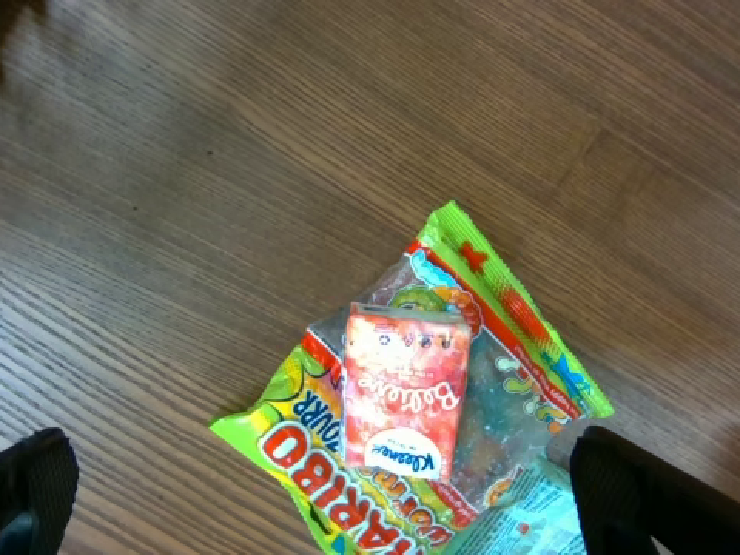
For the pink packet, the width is 0.05 meters.
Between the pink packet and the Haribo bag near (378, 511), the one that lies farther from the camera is the Haribo bag.
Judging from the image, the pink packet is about 0.07 meters long.
